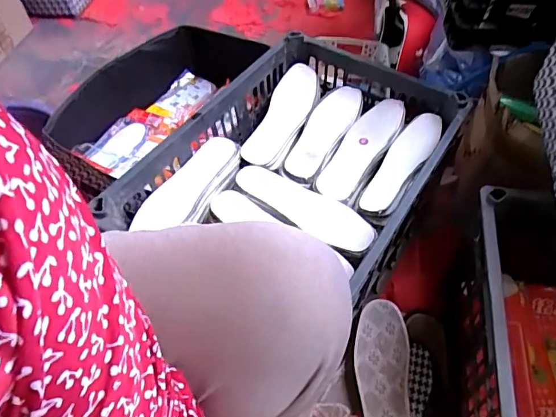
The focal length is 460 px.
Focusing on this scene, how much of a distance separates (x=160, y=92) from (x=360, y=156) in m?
0.57

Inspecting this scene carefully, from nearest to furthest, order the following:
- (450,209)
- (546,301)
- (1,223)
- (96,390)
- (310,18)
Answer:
(1,223) < (96,390) < (546,301) < (450,209) < (310,18)

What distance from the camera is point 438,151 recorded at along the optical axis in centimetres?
62.5

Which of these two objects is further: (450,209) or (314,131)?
(450,209)

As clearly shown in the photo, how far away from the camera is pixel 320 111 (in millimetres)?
753

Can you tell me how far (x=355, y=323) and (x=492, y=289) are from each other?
268 millimetres

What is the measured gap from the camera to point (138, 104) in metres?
1.06

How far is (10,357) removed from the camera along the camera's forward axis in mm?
145

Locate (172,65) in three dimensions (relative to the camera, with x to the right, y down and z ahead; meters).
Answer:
(-0.241, -0.329, 1.069)

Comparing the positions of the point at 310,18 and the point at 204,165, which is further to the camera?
the point at 310,18

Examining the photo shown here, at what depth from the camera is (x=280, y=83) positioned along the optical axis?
2.661 ft

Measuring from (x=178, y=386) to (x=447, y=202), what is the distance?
0.73m

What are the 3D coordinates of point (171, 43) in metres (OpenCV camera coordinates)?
(-0.236, -0.366, 1.031)

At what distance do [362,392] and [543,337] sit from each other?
0.925 feet

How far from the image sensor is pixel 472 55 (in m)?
0.77

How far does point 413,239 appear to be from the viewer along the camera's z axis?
0.87 metres

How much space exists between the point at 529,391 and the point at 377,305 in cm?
24.1

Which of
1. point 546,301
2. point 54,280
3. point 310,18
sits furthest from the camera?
point 310,18

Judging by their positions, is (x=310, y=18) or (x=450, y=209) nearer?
(x=450, y=209)

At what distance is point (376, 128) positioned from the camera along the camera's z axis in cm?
74.2

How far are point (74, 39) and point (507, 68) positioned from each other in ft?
4.03

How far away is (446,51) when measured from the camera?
2.801ft

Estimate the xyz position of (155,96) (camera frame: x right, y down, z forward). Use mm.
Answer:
(-285, -262, 1089)
